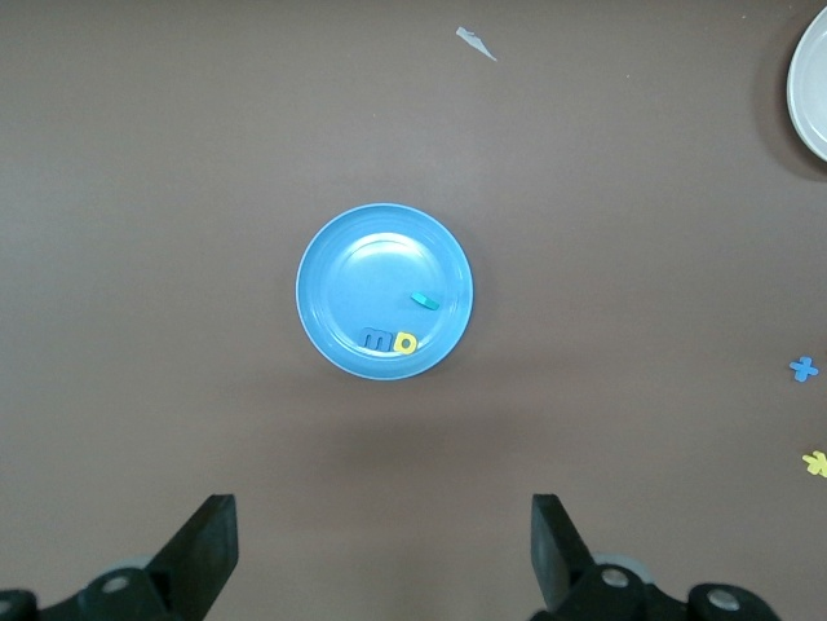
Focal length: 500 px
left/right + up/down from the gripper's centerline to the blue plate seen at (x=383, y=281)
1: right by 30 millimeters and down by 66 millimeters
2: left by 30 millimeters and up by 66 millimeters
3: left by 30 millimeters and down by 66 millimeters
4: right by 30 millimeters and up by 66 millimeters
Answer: 2
